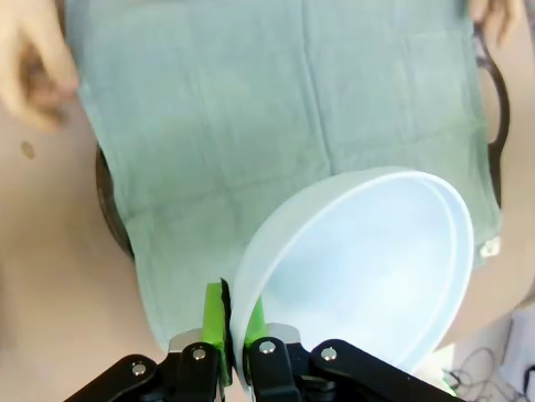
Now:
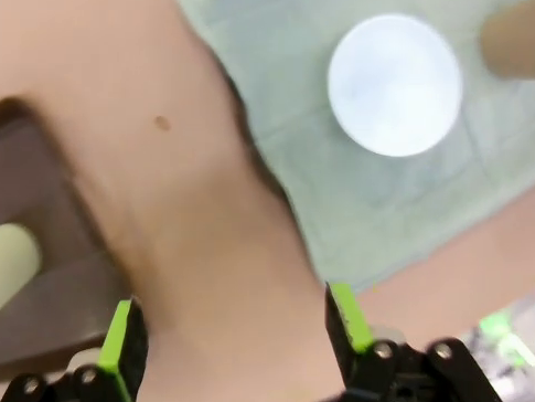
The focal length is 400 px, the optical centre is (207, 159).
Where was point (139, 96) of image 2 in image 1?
[11, 118]
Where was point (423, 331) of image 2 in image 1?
hidden
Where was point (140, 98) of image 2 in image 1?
[12, 121]
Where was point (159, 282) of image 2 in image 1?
[4, 302]
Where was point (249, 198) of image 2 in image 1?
[101, 242]
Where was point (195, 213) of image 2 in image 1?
[46, 246]
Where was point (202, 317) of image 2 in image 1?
[42, 343]
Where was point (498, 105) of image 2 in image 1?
hidden
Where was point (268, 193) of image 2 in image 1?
[121, 242]
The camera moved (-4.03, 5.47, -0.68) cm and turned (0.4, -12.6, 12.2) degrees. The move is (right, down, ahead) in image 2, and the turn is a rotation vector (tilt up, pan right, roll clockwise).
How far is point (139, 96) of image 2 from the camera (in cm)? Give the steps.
Same point in image 1: (11, 118)
Lens distortion: too large to triangulate
Depth: about 36.9 cm
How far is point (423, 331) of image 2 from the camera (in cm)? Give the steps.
Same point in image 1: hidden, so can't triangulate
Depth: about 40.9 cm
